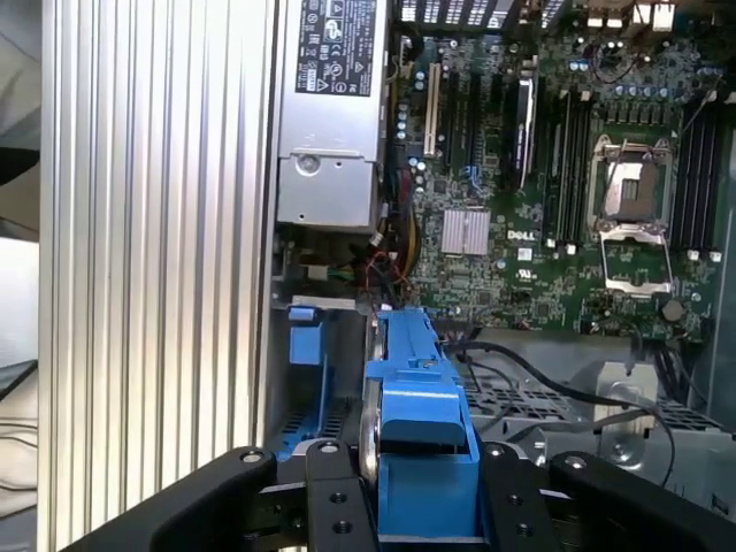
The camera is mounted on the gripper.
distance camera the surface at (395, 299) Its depth is about 0.412 metres.
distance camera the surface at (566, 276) Its depth is about 0.451 metres.
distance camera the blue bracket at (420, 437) Its depth is about 0.103 metres.
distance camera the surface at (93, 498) Its depth is about 0.498 metres.
